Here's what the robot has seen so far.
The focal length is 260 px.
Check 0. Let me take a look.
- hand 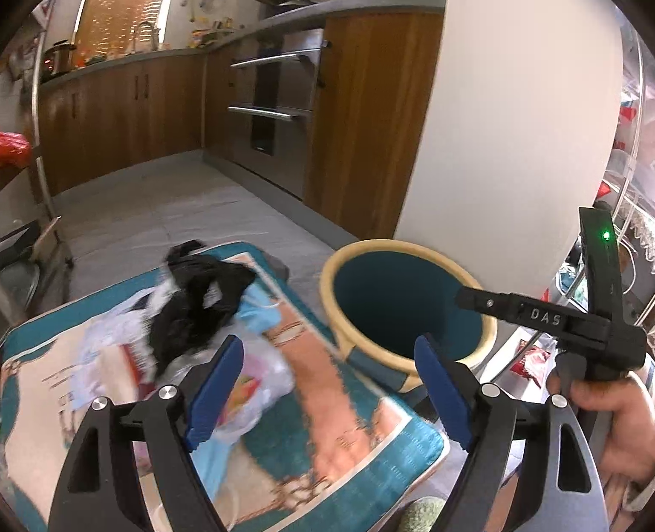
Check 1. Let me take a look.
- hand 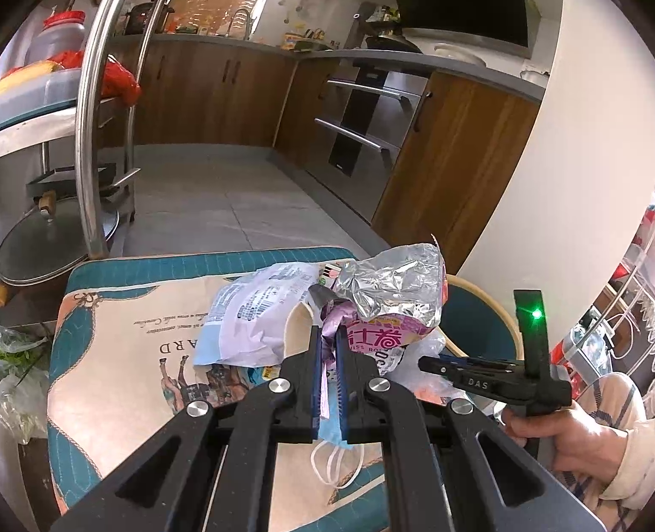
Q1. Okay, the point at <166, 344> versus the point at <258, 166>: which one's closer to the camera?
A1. point at <166, 344>

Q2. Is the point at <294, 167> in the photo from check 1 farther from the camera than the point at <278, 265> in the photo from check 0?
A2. Yes

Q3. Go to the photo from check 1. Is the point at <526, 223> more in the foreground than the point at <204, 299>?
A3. No

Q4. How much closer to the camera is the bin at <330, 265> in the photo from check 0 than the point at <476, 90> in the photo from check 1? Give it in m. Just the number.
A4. 0.174

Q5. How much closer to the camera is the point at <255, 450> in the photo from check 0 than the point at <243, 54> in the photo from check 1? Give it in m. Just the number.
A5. 0.916

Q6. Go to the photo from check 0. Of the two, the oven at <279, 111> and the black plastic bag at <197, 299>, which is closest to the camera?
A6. black plastic bag

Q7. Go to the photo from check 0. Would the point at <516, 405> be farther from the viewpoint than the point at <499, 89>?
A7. No

